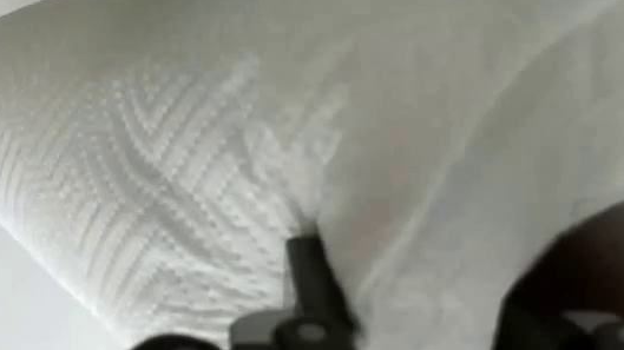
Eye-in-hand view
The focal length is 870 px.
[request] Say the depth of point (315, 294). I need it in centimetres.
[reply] Roughly 14.4 cm.
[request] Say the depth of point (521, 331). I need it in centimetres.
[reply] Roughly 13.4 cm.
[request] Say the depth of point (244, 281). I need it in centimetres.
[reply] Roughly 18.1 cm.
